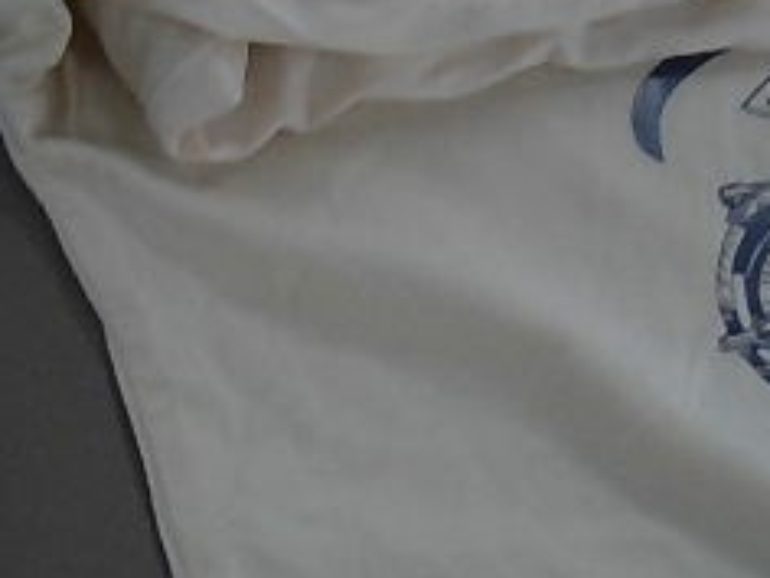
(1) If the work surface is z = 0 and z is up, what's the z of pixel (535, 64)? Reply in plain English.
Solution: Relative to the work surface, the height of pixel (535, 64) is 0.0 in.
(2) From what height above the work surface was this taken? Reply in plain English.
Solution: The camera is 11.1 in above the work surface.
